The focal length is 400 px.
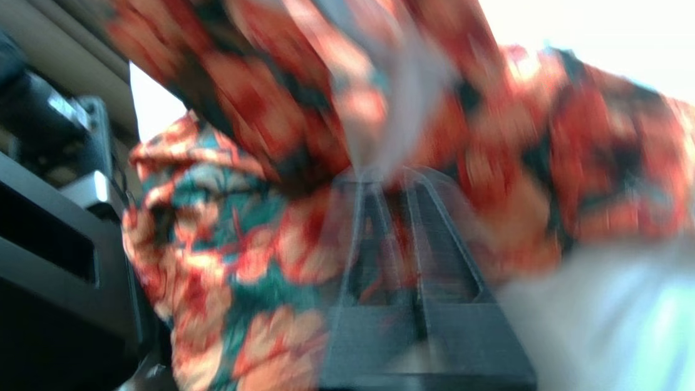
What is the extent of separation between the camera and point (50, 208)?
0.424 meters

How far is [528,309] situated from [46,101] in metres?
0.687

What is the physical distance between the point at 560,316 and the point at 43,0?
150.7 cm

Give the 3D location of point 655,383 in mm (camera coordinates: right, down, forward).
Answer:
(191, 116, 239)

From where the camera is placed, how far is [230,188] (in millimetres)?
448

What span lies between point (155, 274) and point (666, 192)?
0.496 meters

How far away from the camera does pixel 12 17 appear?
1.141m

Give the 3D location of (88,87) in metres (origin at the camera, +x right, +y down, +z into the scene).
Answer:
(-0.830, -0.347, 1.320)

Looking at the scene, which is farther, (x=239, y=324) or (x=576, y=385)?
(x=239, y=324)

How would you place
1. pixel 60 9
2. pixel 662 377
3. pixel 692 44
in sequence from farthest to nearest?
1. pixel 60 9
2. pixel 692 44
3. pixel 662 377

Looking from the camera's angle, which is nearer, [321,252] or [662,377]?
[662,377]

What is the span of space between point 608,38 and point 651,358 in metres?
0.280

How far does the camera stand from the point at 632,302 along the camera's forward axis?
0.262 metres

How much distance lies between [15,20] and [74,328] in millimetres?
1192

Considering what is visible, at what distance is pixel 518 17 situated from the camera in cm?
41.4

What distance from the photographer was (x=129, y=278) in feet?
1.572

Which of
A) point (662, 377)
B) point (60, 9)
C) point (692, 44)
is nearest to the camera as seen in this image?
point (662, 377)

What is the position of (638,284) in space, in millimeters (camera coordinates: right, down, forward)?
(199, 61, 265)

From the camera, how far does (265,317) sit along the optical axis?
0.356m

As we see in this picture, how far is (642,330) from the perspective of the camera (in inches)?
9.99

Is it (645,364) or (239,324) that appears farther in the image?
(239,324)

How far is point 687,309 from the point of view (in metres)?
0.249

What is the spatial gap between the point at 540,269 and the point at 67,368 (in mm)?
422
